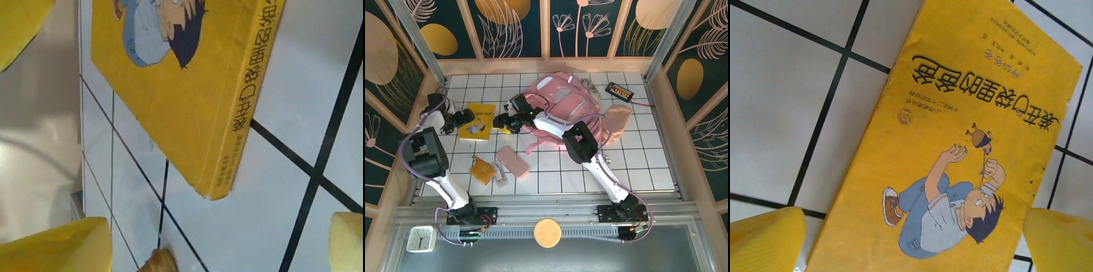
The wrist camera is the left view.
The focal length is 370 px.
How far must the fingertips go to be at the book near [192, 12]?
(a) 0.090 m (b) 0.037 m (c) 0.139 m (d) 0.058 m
a
